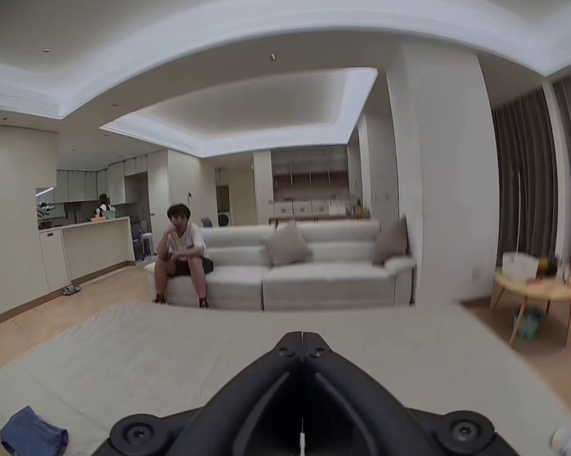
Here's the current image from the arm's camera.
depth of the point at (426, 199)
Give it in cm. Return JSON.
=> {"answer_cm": 161.7}
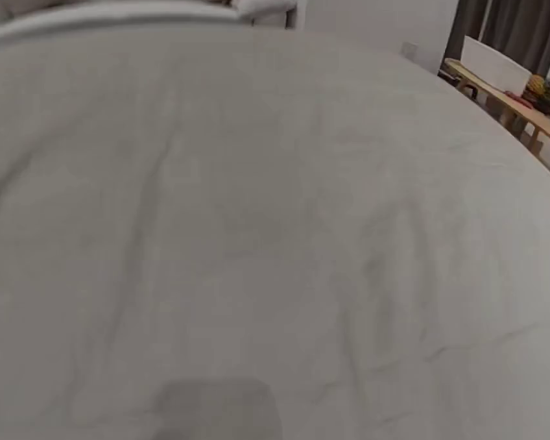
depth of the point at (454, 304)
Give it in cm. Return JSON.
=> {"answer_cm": 22.0}
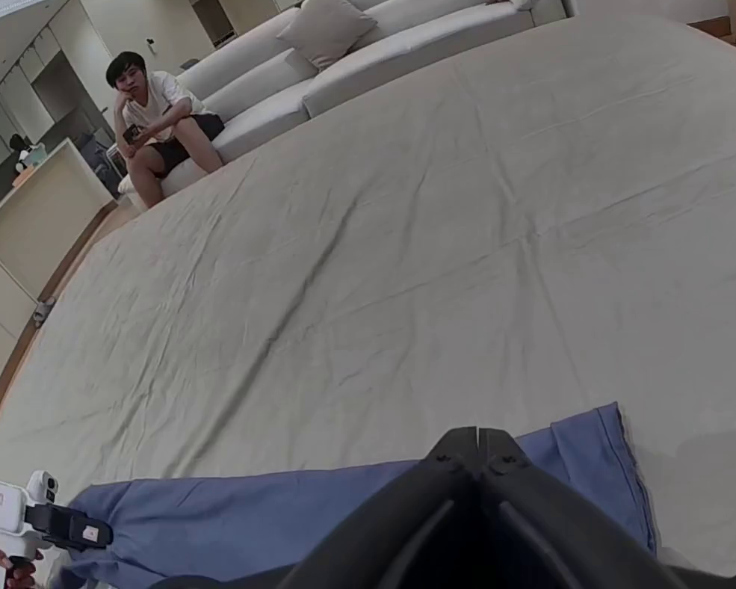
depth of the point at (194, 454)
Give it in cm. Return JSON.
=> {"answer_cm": 46.7}
